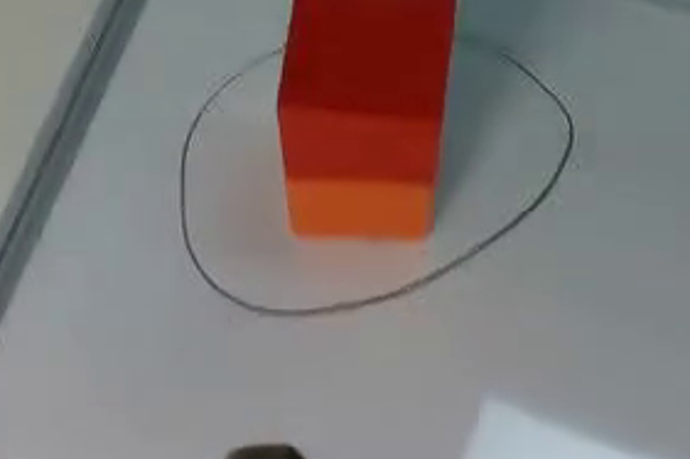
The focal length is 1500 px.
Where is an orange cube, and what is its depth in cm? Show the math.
Location: (367, 67)
Endpoints: (277, 100), (443, 118)
Span in the image = √((443 - 277)² + (118 - 100)²) = 167 px
True span ≈ 5.0 cm
Depth = focal length · true span / span in the image = 1500 · 5.0 / 167 = 44.9 cm
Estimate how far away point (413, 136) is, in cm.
46.1
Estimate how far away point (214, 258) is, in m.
0.541
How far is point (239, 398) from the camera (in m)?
0.519
